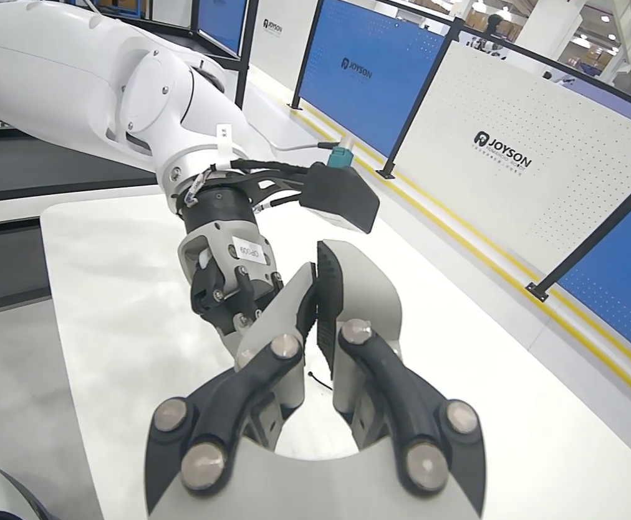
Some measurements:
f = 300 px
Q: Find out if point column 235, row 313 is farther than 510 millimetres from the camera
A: Nope.
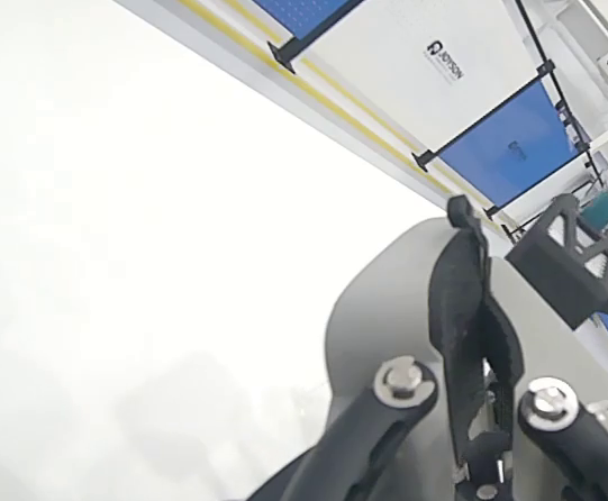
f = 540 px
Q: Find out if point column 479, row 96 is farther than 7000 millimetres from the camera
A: Nope.
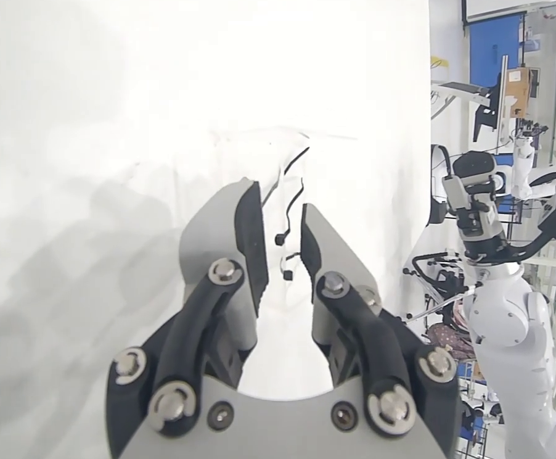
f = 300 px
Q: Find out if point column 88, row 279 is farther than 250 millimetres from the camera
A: Nope.
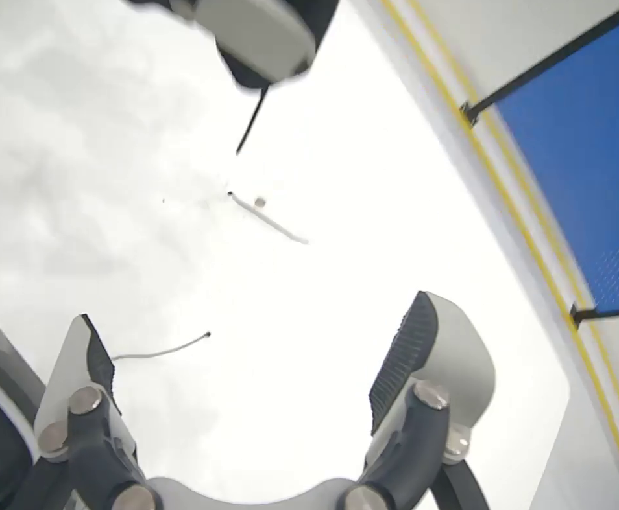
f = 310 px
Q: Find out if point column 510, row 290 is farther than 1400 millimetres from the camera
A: Nope.
